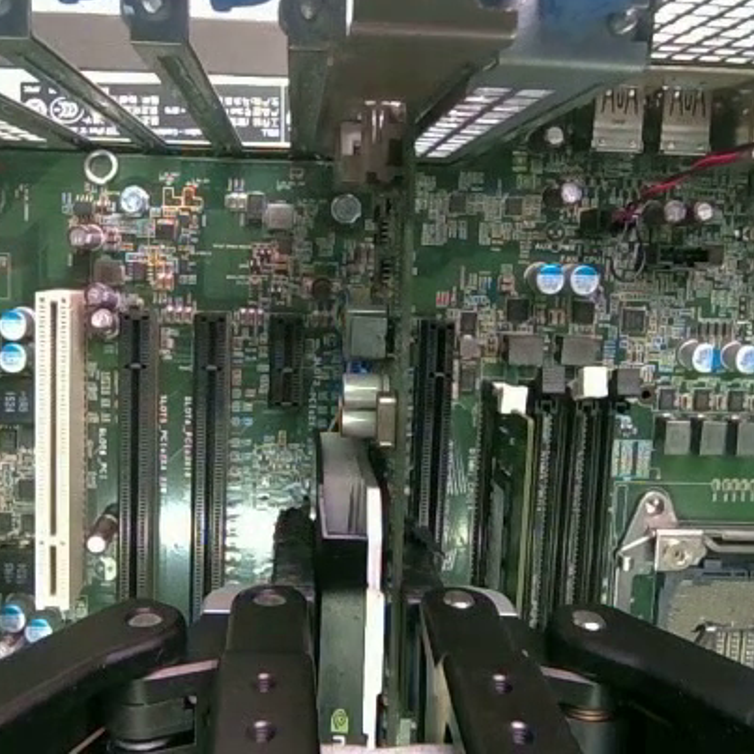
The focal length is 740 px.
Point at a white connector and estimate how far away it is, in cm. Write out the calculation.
Location: (57, 305)
Edges: (59, 290), (59, 609)
Size in the image = 609 − 290 = 319 px
Real size ≈ 8.6 cm
Distance from the camera = focal length × real size ÷ size in the image = 740 × 8.6 ÷ 319 = 19.9 cm
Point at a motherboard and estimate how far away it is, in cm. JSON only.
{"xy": [650, 431], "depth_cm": 21.2}
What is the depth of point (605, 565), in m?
0.214
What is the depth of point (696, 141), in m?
0.189
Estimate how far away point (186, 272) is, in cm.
20.4
